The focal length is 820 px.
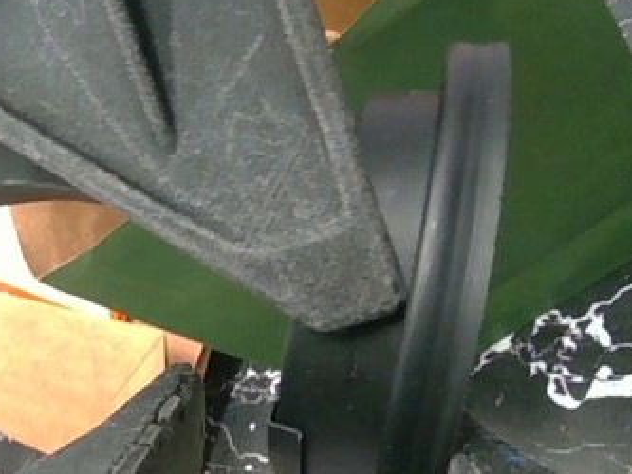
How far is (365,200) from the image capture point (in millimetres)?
102

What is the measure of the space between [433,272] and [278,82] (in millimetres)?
31

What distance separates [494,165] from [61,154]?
5.5 cm

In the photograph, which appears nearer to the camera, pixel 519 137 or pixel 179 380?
pixel 179 380

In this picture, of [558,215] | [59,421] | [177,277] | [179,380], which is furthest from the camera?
[59,421]

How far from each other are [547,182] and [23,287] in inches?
18.46

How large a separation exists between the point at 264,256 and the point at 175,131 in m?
0.02

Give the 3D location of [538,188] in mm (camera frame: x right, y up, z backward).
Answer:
(95, 20, -352)

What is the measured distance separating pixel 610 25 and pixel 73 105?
0.23 metres

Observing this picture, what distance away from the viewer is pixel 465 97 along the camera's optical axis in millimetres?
108

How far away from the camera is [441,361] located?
9.9 cm

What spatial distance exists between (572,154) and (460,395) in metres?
0.26

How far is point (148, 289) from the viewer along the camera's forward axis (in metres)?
0.31

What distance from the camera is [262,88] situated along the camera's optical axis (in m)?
0.10

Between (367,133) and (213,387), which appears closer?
(367,133)

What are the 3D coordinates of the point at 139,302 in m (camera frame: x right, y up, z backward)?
(-0.067, -0.025, -0.312)

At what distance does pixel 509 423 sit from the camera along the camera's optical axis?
0.45 metres

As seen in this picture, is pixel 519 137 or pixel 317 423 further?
pixel 519 137

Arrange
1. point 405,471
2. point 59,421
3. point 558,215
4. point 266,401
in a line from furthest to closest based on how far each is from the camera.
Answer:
point 59,421 > point 266,401 > point 558,215 > point 405,471

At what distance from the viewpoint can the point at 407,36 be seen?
0.835ft

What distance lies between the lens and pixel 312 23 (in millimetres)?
104

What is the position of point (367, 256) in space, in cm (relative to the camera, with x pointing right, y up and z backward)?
(0.6, -0.3, -10.1)

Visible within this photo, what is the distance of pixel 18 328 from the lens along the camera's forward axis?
64.1 centimetres
